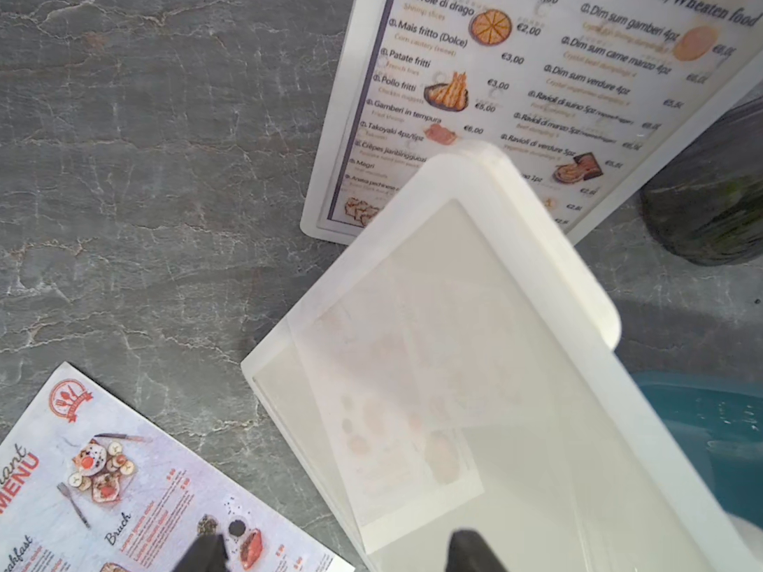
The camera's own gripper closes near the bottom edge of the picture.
Can you tell me the distance from the gripper's fingers to the DIM SUM INN menus at (x=567, y=17) in mm?
About 199 millimeters.
Are you pointing at the white menu holder at (x=445, y=390) closely enough that the miss is under 20 millimeters?
no
What is the depth gap between the gripper fingertips and the white menu holder at (x=445, y=390), along the approach direction only in mm?
Around 58 millimeters to go.
